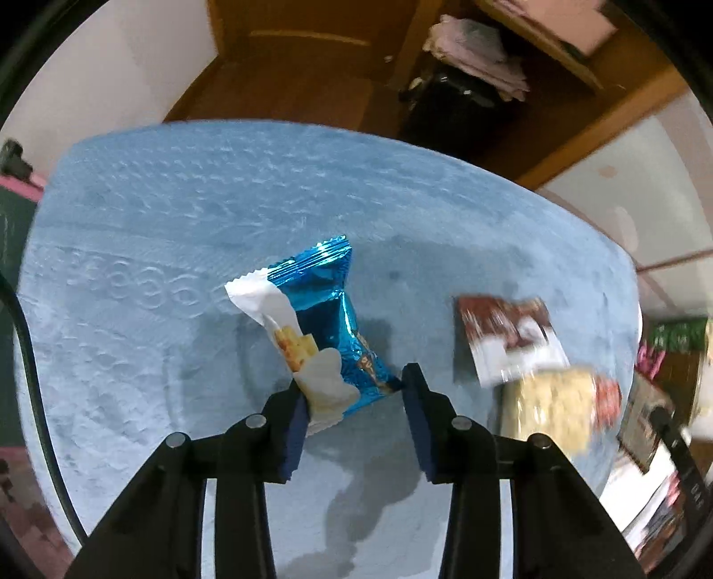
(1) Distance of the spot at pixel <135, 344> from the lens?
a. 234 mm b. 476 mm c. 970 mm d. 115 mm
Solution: d
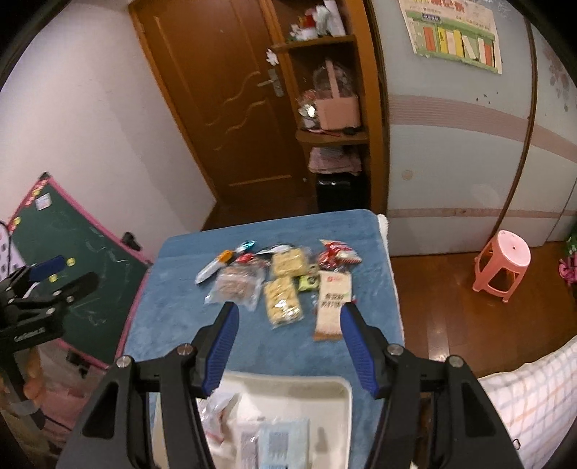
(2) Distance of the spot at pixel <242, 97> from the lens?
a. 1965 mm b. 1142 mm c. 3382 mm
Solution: b
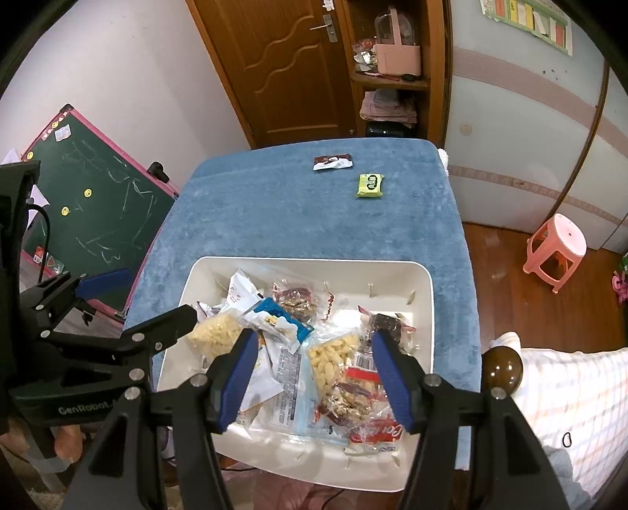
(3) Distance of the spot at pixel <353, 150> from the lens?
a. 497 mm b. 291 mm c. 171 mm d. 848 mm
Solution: a
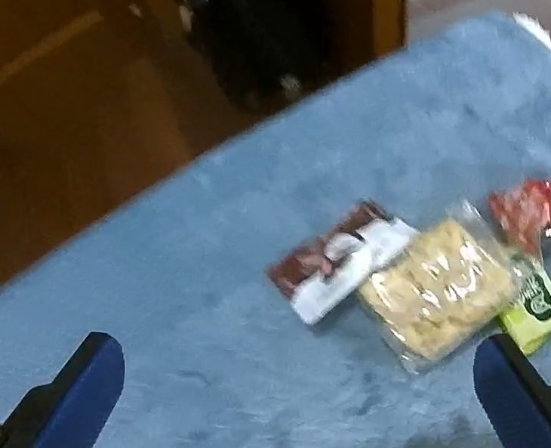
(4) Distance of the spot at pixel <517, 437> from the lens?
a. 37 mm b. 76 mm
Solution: b
